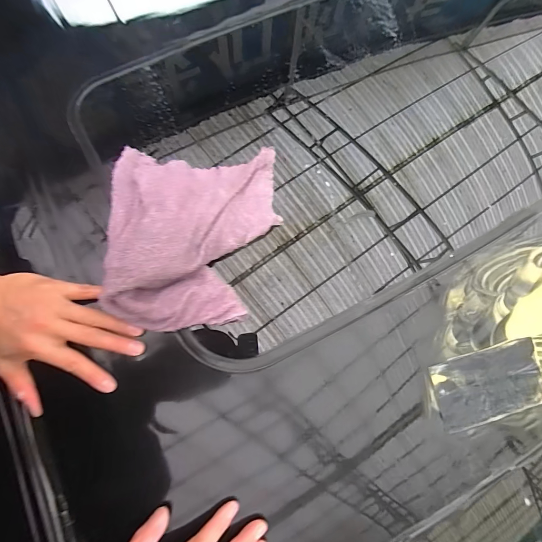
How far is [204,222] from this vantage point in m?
0.360

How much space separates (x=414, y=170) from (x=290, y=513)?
55.40 inches

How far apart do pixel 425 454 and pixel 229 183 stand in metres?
0.379

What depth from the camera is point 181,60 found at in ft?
4.648

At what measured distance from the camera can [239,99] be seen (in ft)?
4.703

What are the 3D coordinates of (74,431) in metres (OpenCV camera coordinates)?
(-0.302, 0.247, 0.498)

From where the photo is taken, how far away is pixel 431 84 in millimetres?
1588

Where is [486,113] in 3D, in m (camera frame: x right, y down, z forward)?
(1.043, -0.763, 1.563)

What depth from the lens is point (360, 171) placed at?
1.430m

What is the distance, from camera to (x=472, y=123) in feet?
5.054

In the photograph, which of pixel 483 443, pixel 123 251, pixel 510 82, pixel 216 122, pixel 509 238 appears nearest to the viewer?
pixel 123 251

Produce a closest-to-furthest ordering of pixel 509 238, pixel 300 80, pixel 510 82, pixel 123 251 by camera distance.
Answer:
pixel 123 251 → pixel 509 238 → pixel 300 80 → pixel 510 82

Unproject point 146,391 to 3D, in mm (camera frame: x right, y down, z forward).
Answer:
(-209, 201, 539)

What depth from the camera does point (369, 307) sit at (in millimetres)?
378

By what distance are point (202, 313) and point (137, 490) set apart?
345 millimetres

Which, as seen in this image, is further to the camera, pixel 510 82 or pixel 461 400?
pixel 510 82

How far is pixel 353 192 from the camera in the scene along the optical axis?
57.46 inches

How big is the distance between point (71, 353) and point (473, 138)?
1.837m

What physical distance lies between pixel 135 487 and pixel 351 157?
1396mm

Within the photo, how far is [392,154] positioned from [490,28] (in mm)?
1210

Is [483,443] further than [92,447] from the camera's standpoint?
No

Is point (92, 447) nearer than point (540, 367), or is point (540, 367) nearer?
point (540, 367)

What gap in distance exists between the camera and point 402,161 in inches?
57.07
